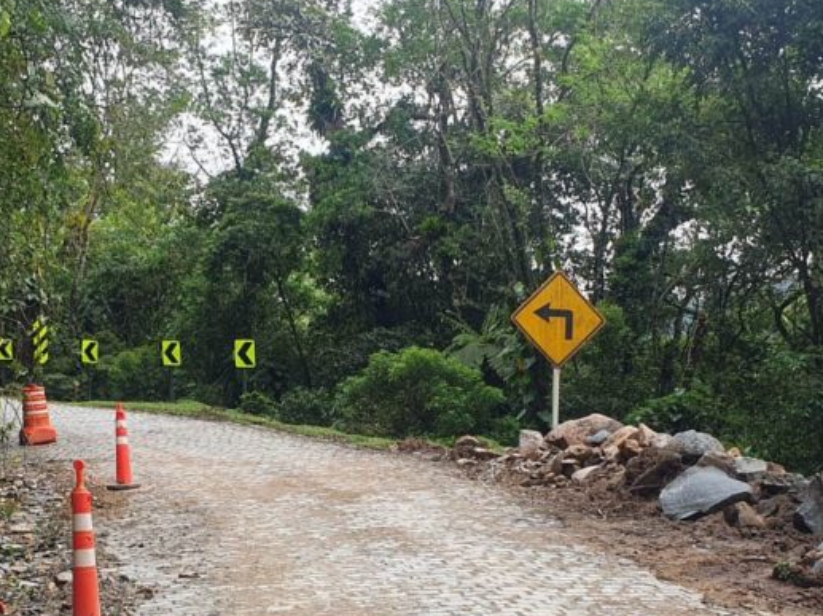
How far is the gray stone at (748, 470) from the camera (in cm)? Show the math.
Edges: (734, 469), (767, 469)
Real span: about 35.3 cm
Span in the image = 767 - 734 = 33 px
Focal length: about 1080 px
Depth = focal length * real span / span in the image = 1080 * 35.3 / 33 = 1155.3 cm
